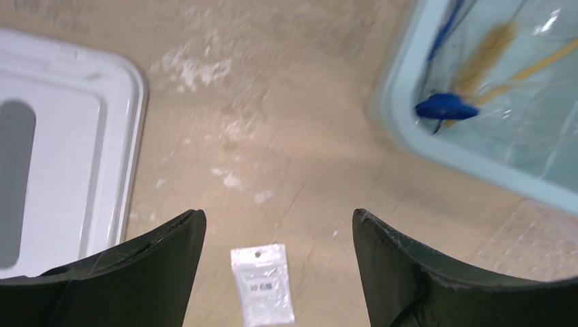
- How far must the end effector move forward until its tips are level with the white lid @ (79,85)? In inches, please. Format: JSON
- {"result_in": 6.4}
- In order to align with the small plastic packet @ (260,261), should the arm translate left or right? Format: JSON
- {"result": "left"}
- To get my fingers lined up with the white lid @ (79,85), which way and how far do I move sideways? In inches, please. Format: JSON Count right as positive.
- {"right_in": -7.8}
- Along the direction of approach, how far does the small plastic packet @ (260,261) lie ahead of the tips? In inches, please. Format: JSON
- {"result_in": 2.2}
